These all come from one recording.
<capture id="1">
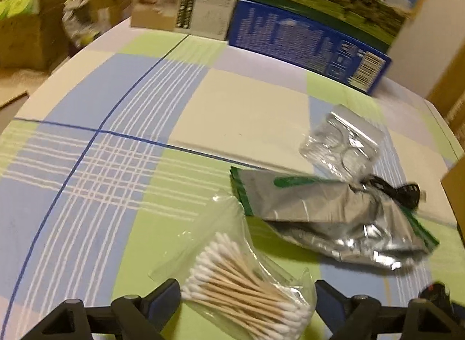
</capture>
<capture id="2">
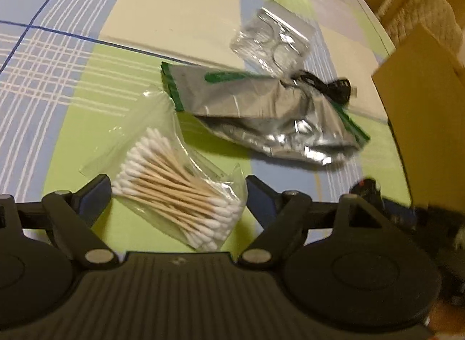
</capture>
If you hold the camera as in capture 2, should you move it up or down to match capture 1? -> up
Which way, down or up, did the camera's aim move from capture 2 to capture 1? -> up
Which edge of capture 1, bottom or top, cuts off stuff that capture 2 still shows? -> bottom
